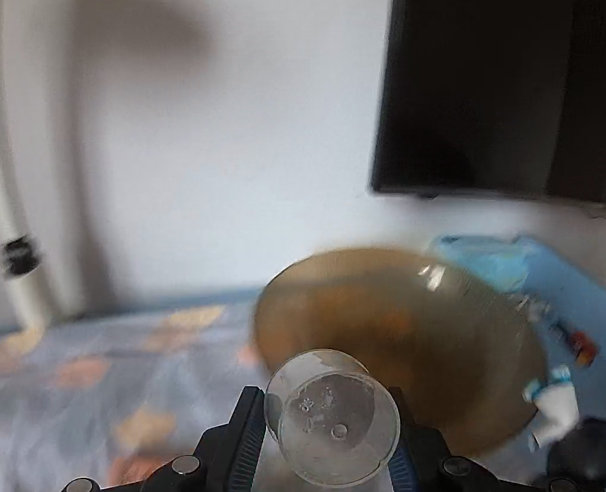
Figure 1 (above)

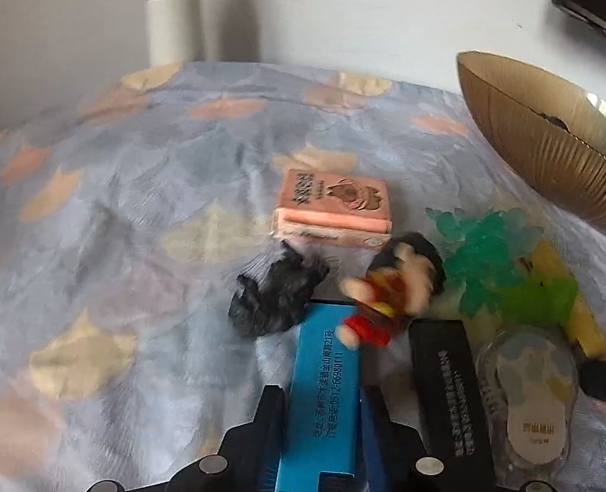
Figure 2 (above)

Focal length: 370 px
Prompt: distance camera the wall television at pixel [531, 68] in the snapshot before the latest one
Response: 30.1 centimeters

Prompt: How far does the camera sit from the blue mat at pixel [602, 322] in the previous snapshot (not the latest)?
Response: 36.5 centimeters

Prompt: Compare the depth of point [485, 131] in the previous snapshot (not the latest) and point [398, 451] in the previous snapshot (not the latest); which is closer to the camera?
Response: point [398, 451] in the previous snapshot (not the latest)

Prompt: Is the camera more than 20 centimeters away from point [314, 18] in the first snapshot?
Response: yes

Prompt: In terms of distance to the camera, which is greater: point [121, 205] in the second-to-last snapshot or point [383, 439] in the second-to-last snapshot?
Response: point [121, 205] in the second-to-last snapshot

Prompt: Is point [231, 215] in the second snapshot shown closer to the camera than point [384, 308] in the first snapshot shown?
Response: yes

